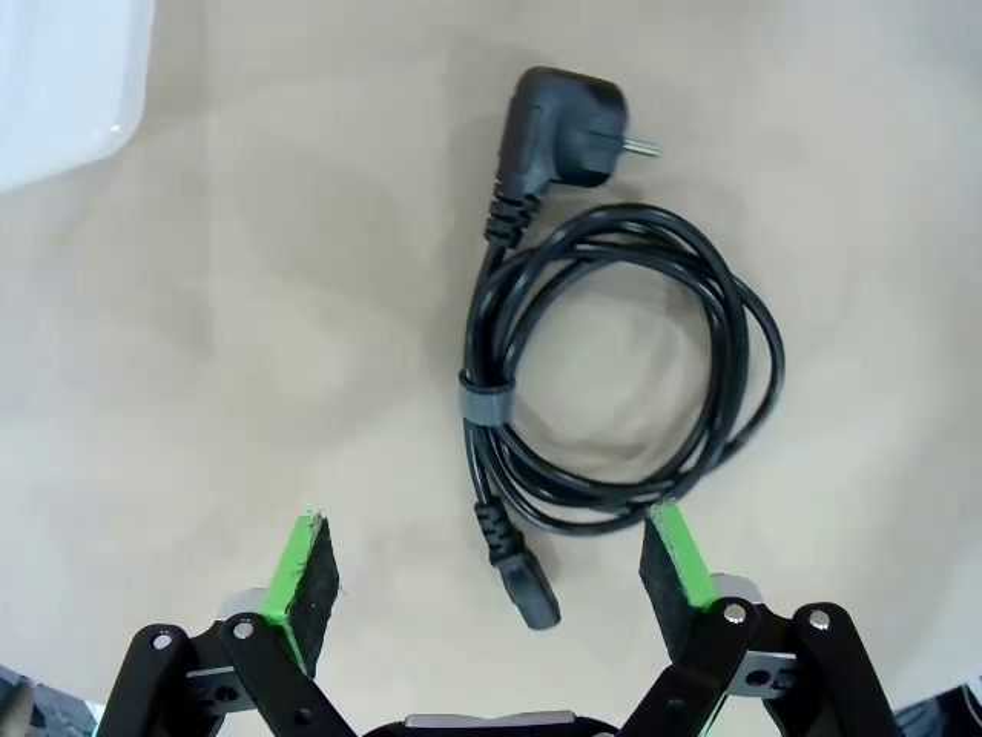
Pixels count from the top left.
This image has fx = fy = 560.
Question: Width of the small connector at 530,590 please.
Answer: The real-world width of the small connector at 530,590 is close to 1.8 cm.

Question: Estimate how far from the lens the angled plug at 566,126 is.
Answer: Looking through the camera, the angled plug at 566,126 is about 15.3 cm away.

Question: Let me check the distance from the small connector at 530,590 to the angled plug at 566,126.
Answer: The actual distance between the small connector at 530,590 and the angled plug at 566,126 is close to 18.0 cm.

